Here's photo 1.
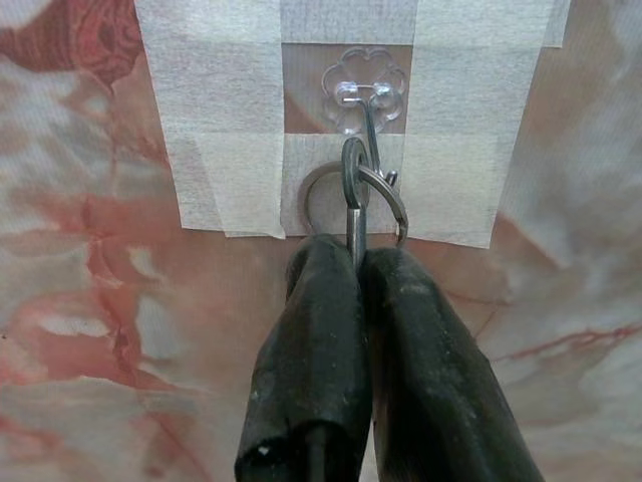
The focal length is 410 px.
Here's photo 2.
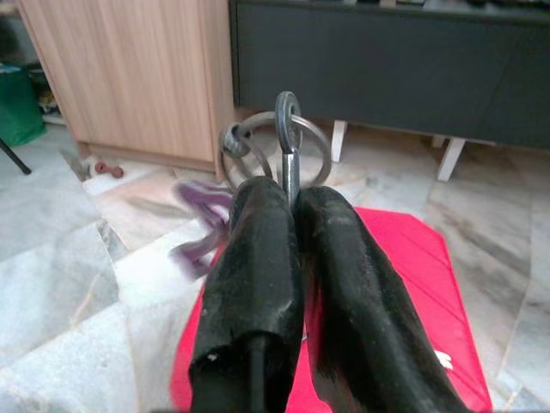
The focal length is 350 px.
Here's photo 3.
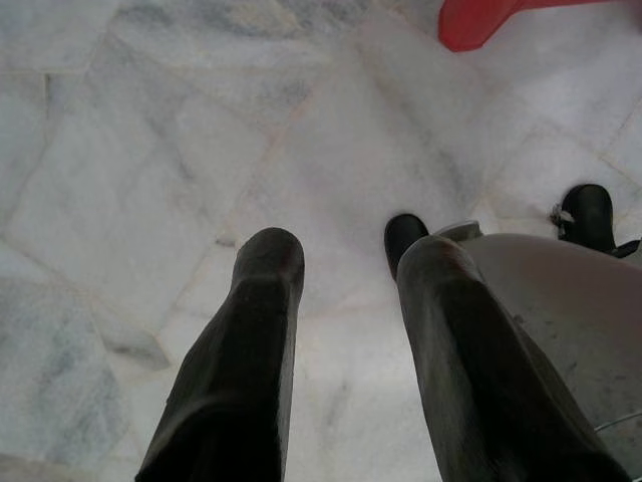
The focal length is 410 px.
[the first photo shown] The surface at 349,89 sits 10.9 cm from the camera.
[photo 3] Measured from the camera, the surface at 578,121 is 58.8 cm away.
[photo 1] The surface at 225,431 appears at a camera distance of 20.4 cm.
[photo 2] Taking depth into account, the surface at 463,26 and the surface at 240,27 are 60.2 cm apart.
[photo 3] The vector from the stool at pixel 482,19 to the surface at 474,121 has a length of 13.9 cm.
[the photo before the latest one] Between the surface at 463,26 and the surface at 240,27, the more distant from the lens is the surface at 240,27.
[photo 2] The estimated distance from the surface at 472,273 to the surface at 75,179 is 127.7 cm.
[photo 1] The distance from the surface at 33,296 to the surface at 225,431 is 11.2 cm.
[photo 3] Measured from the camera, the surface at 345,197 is 61.8 cm away.
